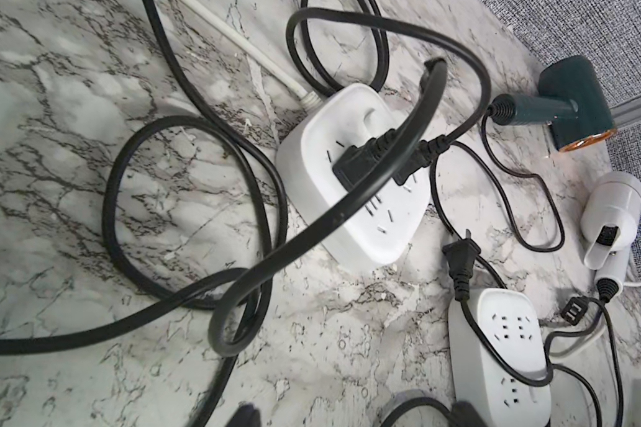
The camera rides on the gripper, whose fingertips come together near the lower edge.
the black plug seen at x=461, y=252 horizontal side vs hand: right
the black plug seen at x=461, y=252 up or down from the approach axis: down
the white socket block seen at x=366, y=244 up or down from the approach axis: down
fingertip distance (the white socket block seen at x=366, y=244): 14.3 centimeters
